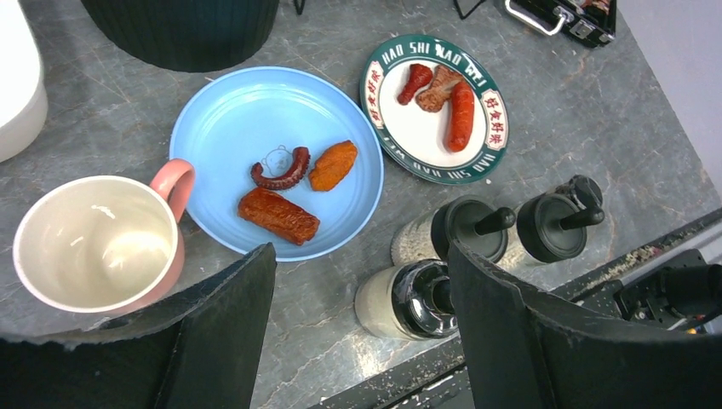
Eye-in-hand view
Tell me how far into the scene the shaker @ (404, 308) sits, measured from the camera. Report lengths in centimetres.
The camera is 26.6 centimetres from the shaker @ (404, 308).
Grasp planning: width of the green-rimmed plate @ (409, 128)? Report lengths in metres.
That'd be about 0.198 metres.
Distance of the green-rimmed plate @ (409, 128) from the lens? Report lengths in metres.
Its depth is about 0.436 metres.
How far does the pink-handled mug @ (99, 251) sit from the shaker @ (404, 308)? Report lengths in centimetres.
About 23.7 centimetres, straight-line.
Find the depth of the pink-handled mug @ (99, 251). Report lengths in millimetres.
Looks like 281 millimetres.
